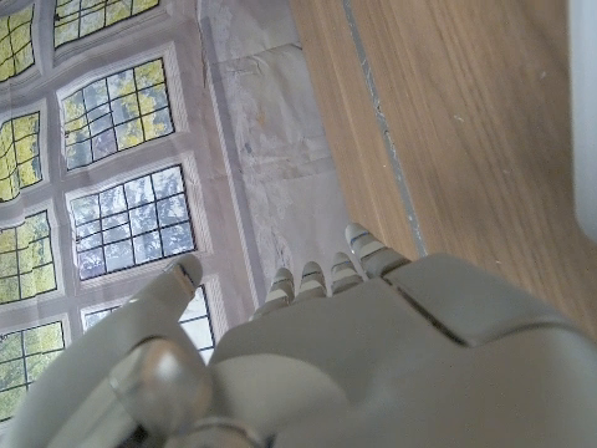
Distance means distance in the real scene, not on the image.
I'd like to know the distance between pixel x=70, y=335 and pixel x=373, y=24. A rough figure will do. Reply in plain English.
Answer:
In the real scene, pixel x=70, y=335 and pixel x=373, y=24 are separated by 717 mm, point to point.
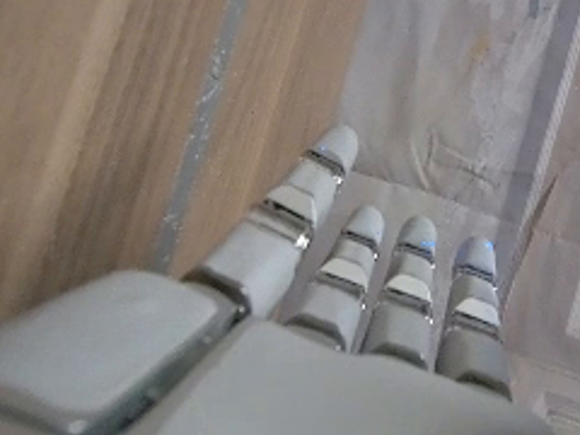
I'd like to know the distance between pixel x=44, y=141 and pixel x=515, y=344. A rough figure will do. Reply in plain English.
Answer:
In the real scene, pixel x=44, y=141 and pixel x=515, y=344 are separated by 407 mm, point to point.
